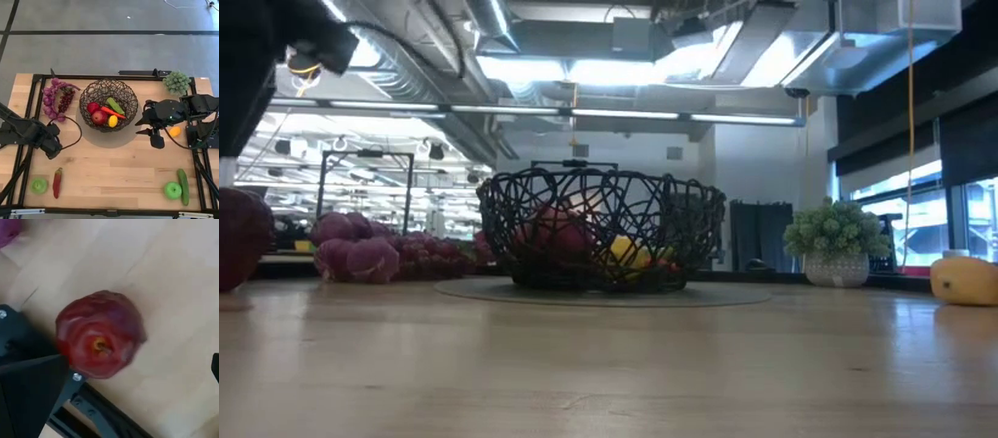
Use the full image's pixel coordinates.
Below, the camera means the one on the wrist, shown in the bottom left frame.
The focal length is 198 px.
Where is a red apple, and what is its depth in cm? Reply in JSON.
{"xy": [100, 334], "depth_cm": 14.7}
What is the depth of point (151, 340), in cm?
22.6
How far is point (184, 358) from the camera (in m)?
0.226
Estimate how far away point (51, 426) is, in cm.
27.1
